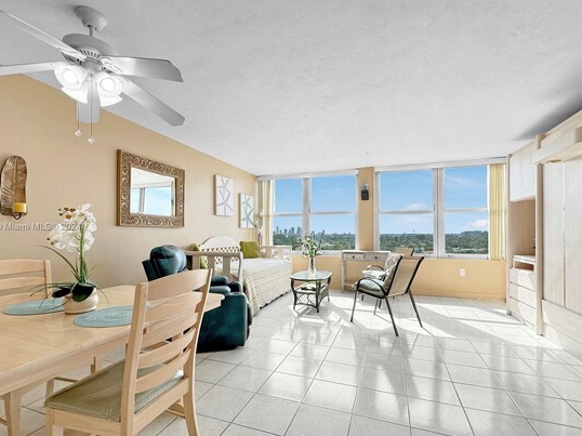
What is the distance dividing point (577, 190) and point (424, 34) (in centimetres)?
211

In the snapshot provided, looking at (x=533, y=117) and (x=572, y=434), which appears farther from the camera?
(x=533, y=117)

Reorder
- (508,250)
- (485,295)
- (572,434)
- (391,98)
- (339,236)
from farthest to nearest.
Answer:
(339,236)
(485,295)
(508,250)
(391,98)
(572,434)

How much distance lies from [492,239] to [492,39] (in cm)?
403

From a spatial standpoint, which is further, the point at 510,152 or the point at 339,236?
the point at 339,236

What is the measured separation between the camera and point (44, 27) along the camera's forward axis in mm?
1820

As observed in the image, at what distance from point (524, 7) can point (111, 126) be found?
3.59 meters

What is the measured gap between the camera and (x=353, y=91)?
2.64m

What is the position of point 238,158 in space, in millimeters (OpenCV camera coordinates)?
(-910, -1015, 4956)

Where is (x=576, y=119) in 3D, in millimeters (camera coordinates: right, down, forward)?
(2653, -911, 2720)

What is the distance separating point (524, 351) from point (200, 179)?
4.53m

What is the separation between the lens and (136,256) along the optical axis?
339cm

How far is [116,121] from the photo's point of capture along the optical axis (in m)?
3.19

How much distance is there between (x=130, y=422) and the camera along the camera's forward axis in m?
1.04

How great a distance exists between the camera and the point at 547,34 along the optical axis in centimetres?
189

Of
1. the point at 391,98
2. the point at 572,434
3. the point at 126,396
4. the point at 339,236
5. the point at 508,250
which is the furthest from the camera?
the point at 339,236

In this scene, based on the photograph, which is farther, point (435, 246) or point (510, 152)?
point (435, 246)

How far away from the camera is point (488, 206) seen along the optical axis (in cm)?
504

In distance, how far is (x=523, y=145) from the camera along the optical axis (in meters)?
4.04

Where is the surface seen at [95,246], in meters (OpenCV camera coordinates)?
(-2.00, 0.29, 2.90)

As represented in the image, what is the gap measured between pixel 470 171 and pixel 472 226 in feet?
3.29

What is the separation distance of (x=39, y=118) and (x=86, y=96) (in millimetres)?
1151

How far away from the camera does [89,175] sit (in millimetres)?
2877
